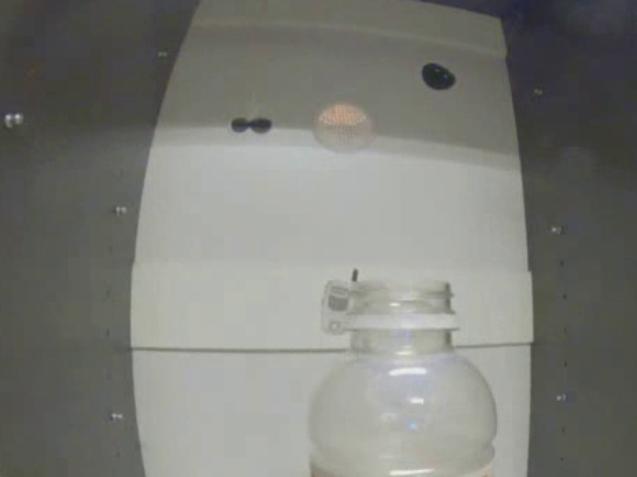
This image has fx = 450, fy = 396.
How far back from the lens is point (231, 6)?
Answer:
It's about 0.13 metres away.
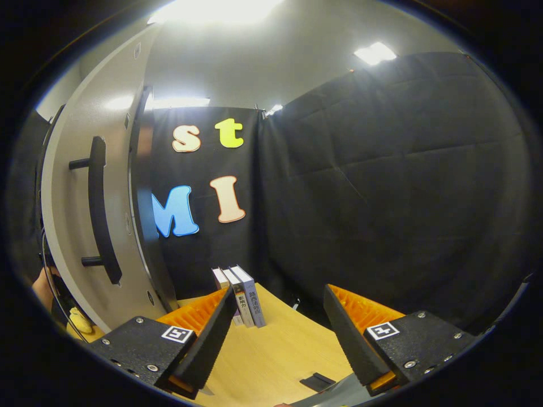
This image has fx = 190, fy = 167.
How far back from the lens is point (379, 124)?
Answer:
It's about 0.58 metres away.
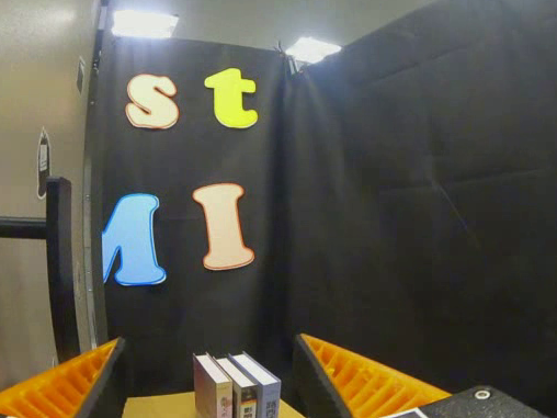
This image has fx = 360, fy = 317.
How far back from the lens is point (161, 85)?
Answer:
It's about 1.06 metres away.
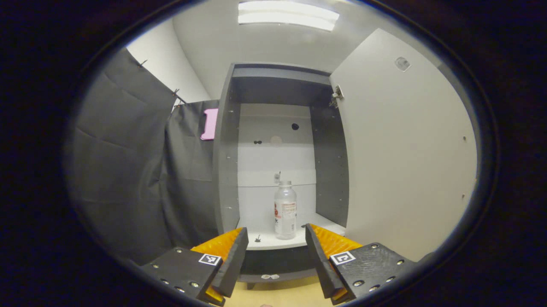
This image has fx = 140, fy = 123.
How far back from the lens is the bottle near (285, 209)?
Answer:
It's about 0.09 metres away.
